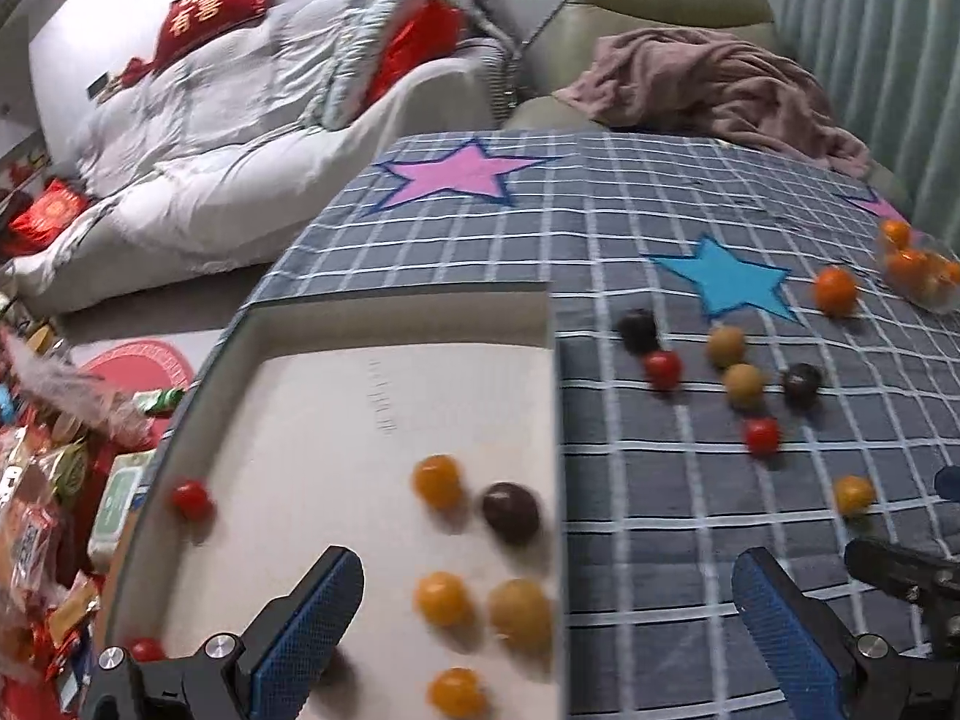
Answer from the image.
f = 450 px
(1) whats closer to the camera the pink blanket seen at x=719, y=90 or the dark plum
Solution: the dark plum
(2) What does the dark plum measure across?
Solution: 2.3 centimeters
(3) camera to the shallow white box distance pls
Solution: 26.2 centimeters
